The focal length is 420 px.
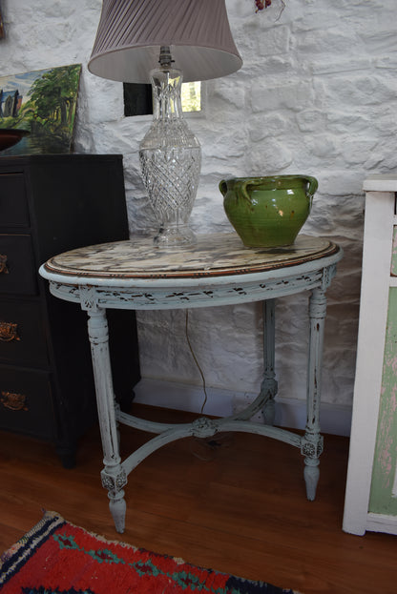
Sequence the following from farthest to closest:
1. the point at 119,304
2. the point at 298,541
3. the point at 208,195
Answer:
the point at 208,195 → the point at 298,541 → the point at 119,304

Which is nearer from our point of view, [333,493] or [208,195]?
[333,493]

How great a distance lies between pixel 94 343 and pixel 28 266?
470 mm

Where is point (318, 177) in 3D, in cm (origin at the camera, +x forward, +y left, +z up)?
(153, -43, 43)

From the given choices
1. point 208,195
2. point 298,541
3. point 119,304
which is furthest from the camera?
point 208,195

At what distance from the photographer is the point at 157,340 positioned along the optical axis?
1.96 metres

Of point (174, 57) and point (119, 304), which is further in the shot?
point (174, 57)

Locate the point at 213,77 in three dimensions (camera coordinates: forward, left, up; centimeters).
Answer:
(140, -5, 73)

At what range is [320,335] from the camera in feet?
3.97

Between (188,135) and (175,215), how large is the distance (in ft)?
0.81

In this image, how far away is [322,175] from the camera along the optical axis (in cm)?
152

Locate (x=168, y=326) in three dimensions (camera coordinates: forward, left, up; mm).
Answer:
(1919, 137, -135)

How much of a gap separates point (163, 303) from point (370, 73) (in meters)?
1.07

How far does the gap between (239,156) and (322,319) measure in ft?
2.47

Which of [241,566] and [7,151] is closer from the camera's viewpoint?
[241,566]

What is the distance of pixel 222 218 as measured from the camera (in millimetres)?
1690

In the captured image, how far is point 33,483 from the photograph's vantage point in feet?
4.98

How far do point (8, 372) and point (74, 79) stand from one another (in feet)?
3.95

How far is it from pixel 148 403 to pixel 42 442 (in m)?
0.50

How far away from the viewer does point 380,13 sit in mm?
1344

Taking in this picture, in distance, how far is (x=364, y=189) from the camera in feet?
3.26

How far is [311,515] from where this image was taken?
1.32 m

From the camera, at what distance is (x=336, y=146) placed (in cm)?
148
